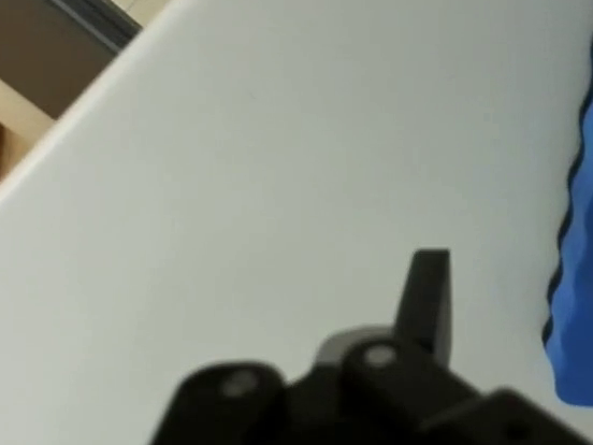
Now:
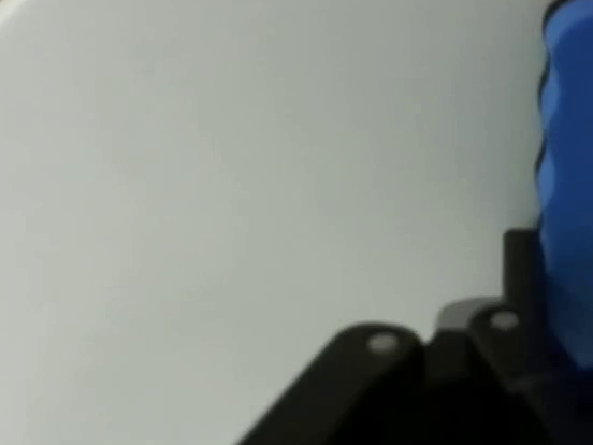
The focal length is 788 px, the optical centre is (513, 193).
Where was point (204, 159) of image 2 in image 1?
[298, 171]
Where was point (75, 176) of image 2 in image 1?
[188, 193]
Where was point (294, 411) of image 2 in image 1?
on the gripper
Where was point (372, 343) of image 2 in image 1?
on the gripper
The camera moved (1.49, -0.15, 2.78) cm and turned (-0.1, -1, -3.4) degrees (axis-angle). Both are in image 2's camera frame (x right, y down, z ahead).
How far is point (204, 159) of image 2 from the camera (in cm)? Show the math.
Same point in image 1: (298, 171)
Lens distortion: small
Corrected for the turn = (298, 171) rotated by (0.1, 1, 3.4) degrees = (314, 157)
Shift in x = 314 − 204 = 110 px
Pixels from centre = 314 − 513 = -199 px
Depth = (focal length × move right − pixels from centre × move ahead) ÷ shift = (788 × 1.49 − (-199) × 2.78) ÷ 110 = (1174.12 − (-553.22)) ÷ 110 = 1727.34 ÷ 110 = 15.7 cm
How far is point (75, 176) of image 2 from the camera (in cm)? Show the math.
Same point in image 1: (188, 193)
Lens distortion: small
Corrected for the turn = (188, 193) rotated by (0.1, 1, 3.4) degrees = (205, 173)
Shift in x = 205 − 75 = 130 px
Pixels from centre = 205 − 513 = -308 px
Depth = (focal length × move right − pixels from centre × move ahead) ÷ shift = (788 × 1.49 − (-308) × 2.78) ÷ 130 = (1174.12 − (-856.24)) ÷ 130 = 2030.36 ÷ 130 = 15.6 cm
